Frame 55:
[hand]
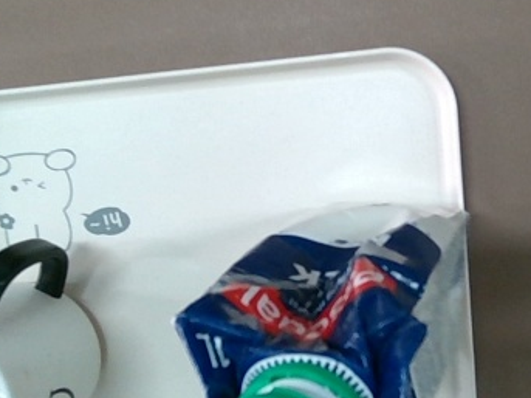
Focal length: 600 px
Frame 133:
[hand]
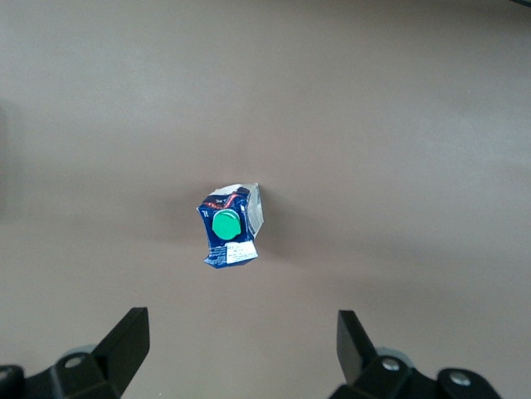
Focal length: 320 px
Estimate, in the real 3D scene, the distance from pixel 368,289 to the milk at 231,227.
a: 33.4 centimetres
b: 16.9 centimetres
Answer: a
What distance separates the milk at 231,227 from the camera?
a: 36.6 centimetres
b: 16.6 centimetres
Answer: a
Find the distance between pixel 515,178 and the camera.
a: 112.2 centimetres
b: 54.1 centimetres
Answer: b
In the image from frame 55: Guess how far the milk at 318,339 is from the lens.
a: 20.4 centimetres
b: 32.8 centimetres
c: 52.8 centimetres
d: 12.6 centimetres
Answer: d
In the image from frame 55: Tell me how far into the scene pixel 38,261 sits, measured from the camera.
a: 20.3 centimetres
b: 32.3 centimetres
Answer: b
